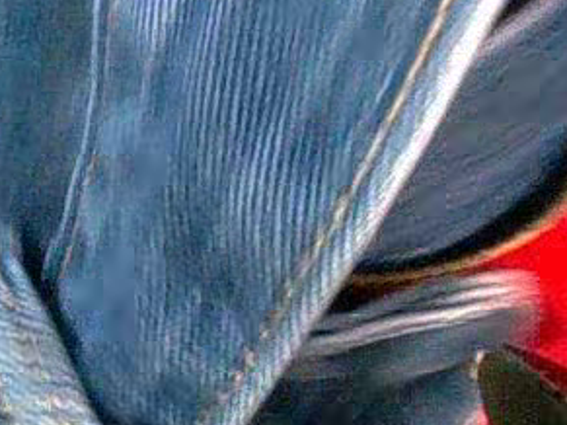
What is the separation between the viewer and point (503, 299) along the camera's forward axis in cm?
11.6

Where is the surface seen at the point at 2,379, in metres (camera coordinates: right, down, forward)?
(-0.032, 0.019, 0.087)

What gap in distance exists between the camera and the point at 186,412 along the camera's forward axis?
83mm

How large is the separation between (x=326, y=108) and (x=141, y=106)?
21 mm

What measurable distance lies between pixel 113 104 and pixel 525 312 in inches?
2.64

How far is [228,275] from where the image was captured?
8.0cm

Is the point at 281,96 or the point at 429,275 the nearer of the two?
the point at 281,96

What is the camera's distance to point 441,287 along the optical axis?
112mm

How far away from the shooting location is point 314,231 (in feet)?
0.25

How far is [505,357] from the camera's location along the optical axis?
10.5cm

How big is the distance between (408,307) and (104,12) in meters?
0.06

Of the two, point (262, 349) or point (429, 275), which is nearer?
point (262, 349)

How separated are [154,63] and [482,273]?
0.186 ft

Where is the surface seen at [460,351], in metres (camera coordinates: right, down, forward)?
(0.025, 0.020, 0.118)

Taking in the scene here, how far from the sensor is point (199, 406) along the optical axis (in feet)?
0.27

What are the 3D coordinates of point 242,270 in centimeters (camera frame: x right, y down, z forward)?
(-0.4, 0.6, 8.0)

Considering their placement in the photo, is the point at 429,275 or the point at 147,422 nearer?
the point at 147,422

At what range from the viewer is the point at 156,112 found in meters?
0.08

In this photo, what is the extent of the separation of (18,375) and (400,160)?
0.159 ft

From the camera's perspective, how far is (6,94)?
0.333 ft

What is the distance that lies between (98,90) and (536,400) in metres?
0.06
